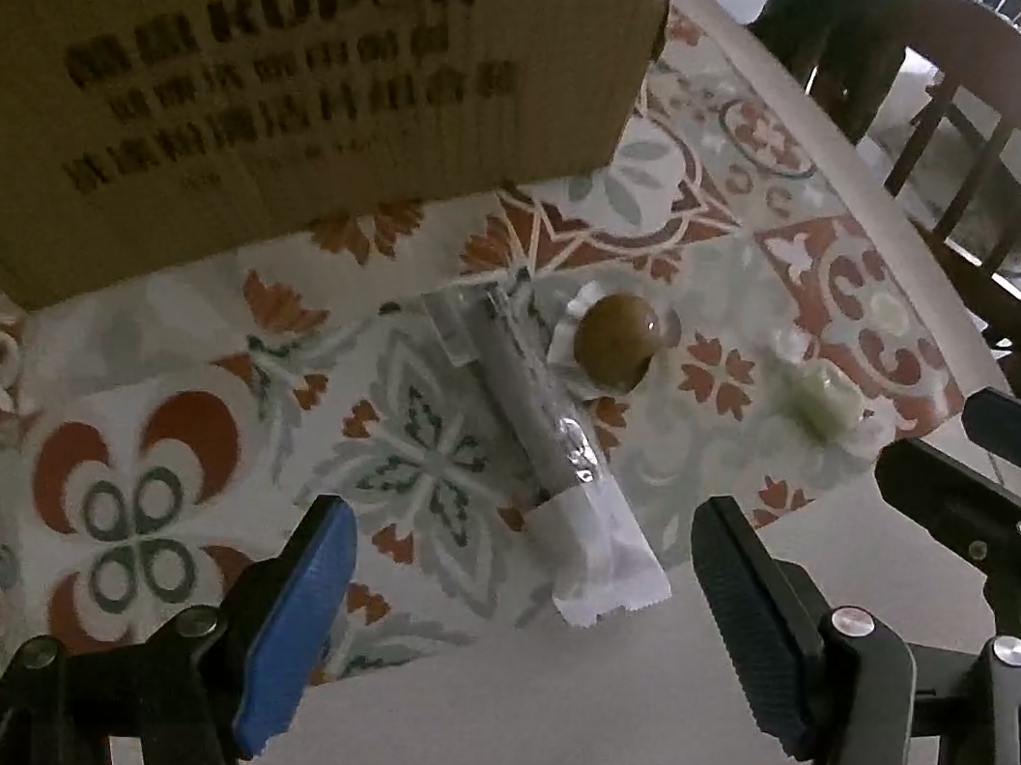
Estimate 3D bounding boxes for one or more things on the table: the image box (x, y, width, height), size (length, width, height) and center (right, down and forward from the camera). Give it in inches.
clear plastic packet: [426, 285, 244, 342]; [4.0, 1.1, 0.7]; [0.3, 0.6, 6.2] in

